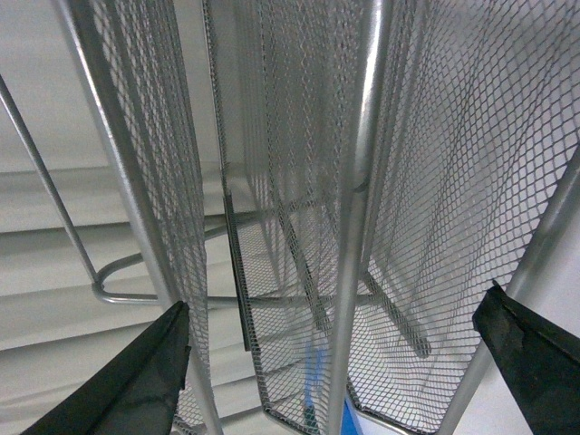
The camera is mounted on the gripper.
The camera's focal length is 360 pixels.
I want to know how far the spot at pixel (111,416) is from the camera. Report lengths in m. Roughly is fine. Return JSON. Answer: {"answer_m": 0.06}
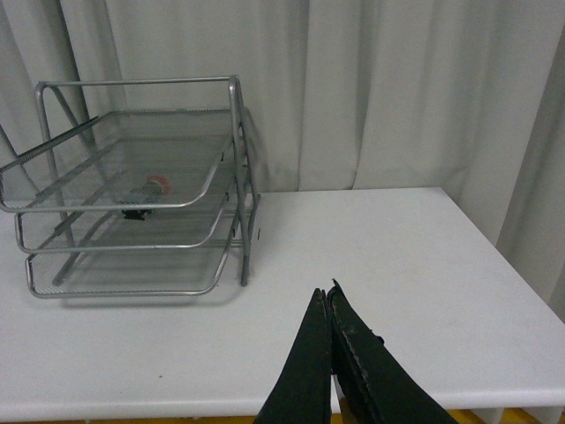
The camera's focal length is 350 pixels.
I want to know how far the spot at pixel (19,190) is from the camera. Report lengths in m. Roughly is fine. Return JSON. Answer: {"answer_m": 0.43}
